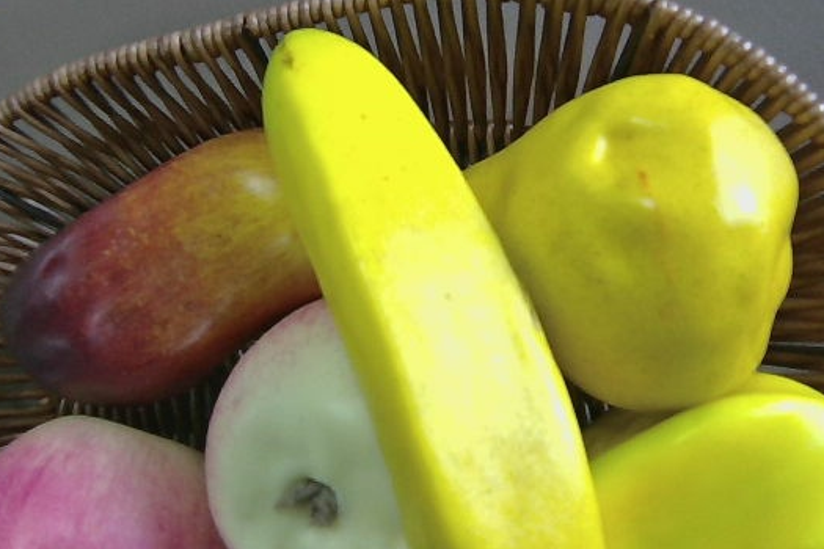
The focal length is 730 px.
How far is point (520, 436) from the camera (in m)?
0.132
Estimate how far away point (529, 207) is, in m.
0.152
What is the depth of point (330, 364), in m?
0.163
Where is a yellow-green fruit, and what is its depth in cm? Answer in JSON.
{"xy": [641, 209], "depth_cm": 13.9}
